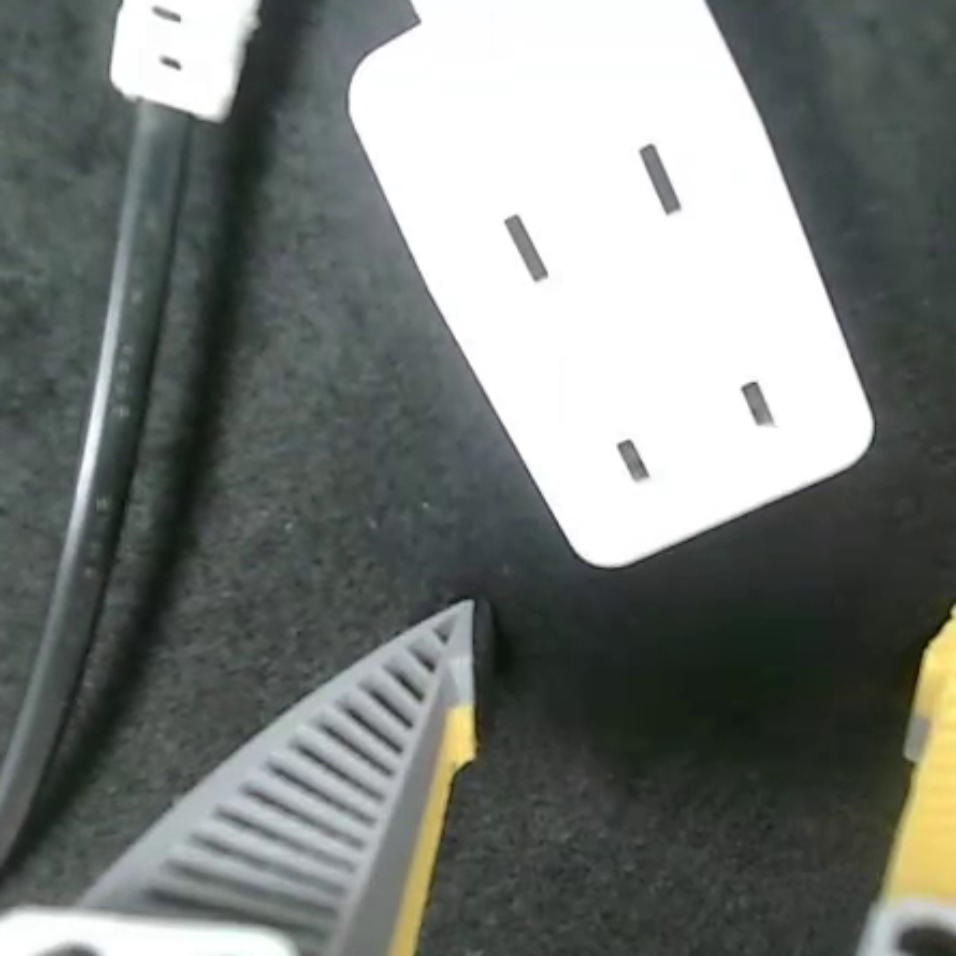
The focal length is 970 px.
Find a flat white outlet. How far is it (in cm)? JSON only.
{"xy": [613, 301], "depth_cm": 8.1}
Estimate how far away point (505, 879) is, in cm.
13.0
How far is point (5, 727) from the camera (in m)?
0.12
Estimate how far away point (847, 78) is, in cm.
9.4
